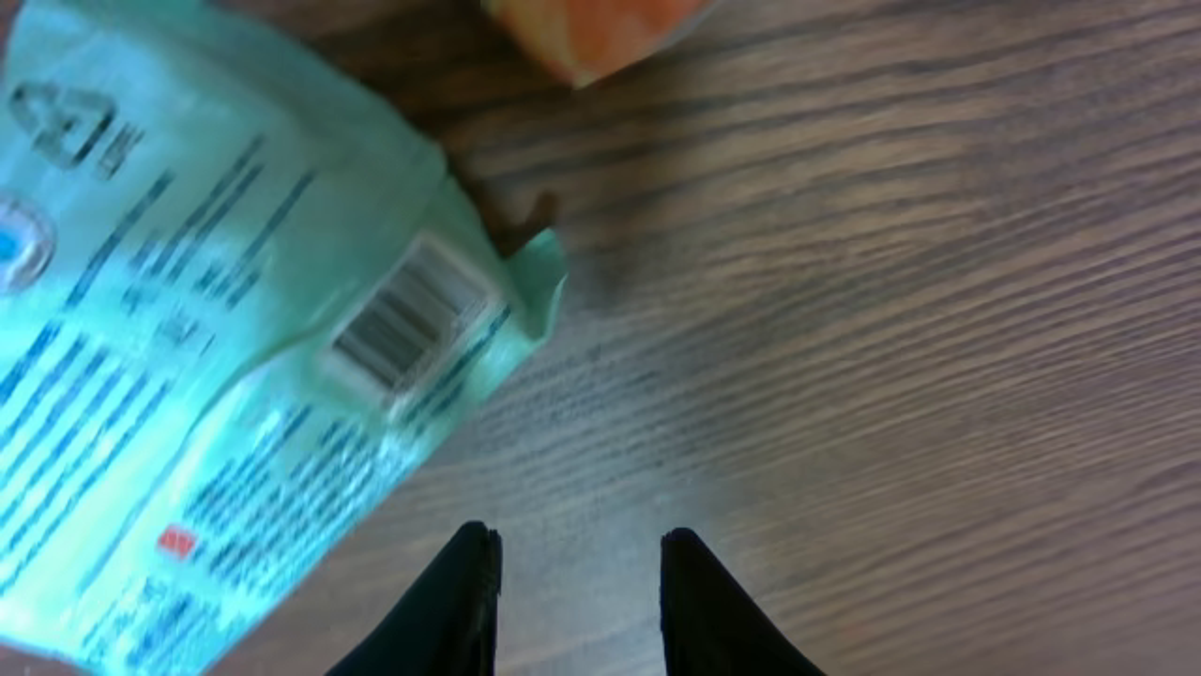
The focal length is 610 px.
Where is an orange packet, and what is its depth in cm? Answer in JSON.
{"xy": [586, 36], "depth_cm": 7.4}
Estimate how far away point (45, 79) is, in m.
0.07
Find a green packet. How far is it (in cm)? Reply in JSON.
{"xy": [269, 310], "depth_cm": 8.5}
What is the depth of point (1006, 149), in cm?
11.5
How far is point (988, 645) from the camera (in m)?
0.20
